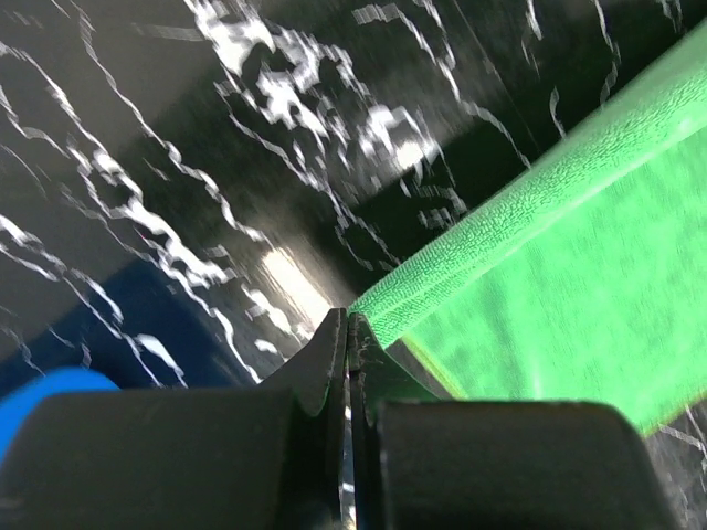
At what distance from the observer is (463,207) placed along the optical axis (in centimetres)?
23.9

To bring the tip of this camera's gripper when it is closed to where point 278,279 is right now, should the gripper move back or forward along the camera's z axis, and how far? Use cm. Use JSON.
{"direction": "forward", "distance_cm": 9.7}

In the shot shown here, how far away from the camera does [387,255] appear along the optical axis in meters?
0.245

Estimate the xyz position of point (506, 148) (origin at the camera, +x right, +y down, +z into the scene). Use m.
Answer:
(0.082, -0.065, 0.232)

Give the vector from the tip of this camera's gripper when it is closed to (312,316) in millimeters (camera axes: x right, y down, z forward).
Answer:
(-23, 8, 104)

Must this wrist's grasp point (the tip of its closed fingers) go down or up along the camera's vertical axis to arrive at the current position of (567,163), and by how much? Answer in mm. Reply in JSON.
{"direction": "up", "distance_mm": 53}

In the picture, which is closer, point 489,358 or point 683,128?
point 683,128

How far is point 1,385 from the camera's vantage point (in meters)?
0.255

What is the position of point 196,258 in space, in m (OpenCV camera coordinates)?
(-0.089, -0.006, 0.240)

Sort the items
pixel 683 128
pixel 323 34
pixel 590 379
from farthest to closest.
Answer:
pixel 590 379
pixel 323 34
pixel 683 128

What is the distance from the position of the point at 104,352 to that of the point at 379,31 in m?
0.236

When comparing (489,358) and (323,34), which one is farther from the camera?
(489,358)

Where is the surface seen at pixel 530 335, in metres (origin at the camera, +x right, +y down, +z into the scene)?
(0.106, 0.040, 0.259)

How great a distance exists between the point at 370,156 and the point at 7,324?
228 millimetres

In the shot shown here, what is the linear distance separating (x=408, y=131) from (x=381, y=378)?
0.169 metres

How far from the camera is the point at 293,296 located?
0.249 m

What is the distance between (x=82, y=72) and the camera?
21.1cm

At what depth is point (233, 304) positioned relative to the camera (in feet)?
0.816

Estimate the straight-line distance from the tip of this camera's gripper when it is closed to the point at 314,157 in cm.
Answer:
11.3

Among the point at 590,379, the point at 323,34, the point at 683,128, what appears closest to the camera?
the point at 683,128

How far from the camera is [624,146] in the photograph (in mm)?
136

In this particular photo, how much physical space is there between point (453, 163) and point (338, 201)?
0.214ft

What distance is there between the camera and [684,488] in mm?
306

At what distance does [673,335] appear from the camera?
264 mm

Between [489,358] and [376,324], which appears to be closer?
[376,324]

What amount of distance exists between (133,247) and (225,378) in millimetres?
93

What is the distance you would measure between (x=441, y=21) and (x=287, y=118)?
91 millimetres
